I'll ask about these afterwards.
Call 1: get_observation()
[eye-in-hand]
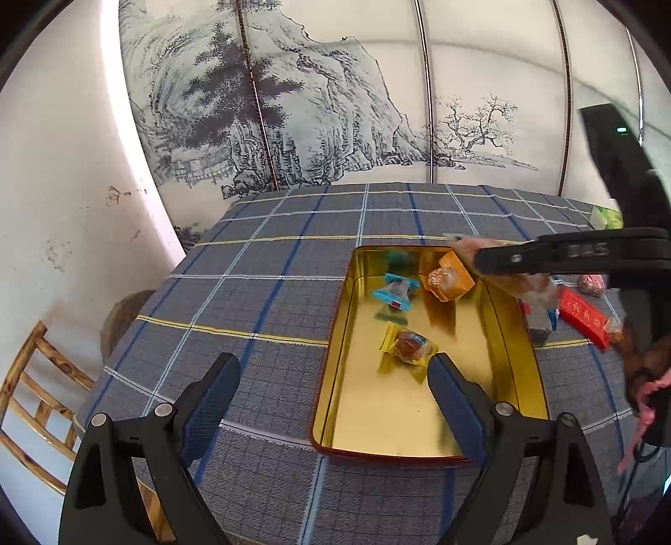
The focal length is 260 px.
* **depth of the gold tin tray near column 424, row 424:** 7 inches
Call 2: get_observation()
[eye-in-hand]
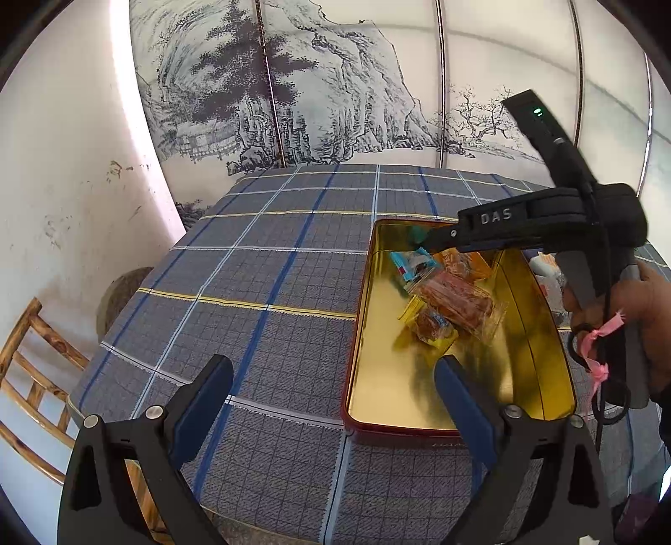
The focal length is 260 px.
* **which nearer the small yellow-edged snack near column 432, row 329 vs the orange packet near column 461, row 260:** the small yellow-edged snack
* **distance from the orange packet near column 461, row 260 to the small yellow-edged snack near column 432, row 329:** 4 inches
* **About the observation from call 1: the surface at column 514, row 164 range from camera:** 24 inches
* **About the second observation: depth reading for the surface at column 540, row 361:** 7 inches
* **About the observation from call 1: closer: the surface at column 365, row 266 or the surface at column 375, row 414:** the surface at column 375, row 414
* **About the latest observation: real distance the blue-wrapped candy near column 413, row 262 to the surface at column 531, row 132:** 7 inches
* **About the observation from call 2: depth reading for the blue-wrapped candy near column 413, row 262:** 11 inches
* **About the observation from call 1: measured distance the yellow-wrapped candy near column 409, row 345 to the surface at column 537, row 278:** 5 inches
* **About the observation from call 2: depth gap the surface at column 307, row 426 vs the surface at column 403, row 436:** 2 inches
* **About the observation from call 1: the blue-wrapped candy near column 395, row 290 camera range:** 11 inches
